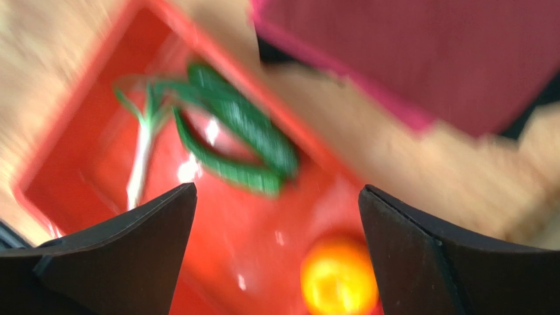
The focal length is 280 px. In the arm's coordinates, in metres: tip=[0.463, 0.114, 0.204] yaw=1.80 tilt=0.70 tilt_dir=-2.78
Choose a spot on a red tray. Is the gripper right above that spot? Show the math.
Red tray: at (255, 232)
Spot straight below the gripper: (295, 141)
Gap right in the picture ≈ -0.051 m
Gap up in the picture ≈ -0.118 m
Picture right, in the arm's axes = (cos(yaw), sin(yaw)) = (cos(1.80), sin(1.80)) = (-0.227, 0.974)
Picture up, in the arm's axes = (-sin(yaw), cos(yaw)) = (-0.974, -0.227)
Move = gap right × picture right + gap up × picture up = -0.051 × (-0.227, 0.974) + (-0.118) × (-0.974, -0.227) = (0.127, -0.023) m
Goal = tip + move = (0.463, 0.114) + (0.127, -0.023) = (0.590, 0.091) m
Distance to move = √(0.127² + (-0.023)²) = 0.129 m
Lined up (within 0.02 m)? 0.129 ≥ 0.02, so no
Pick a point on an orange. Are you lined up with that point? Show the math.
Orange: at (339, 285)
Spot straight below the gripper: (295, 141)
Gap right in the picture ≈ 0.049 m
Gap up in the picture ≈ -0.142 m
Picture right, in the arm's axes = (cos(yaw), sin(yaw)) = (cos(1.80), sin(1.80)) = (-0.227, 0.974)
Picture up, in the arm's axes = (-sin(yaw), cos(yaw)) = (-0.974, -0.227)
Move = gap right × picture right + gap up × picture up = 0.049 × (-0.227, 0.974) + (-0.142) × (-0.974, -0.227) = (0.127, 0.080) m
Goal = tip + move = (0.463, 0.114) + (0.127, 0.080) = (0.590, 0.194) m
Distance to move = √(0.127² + 0.080²) = 0.150 m
Lined up (within 0.02 m)? 0.150 ≥ 0.02, so no
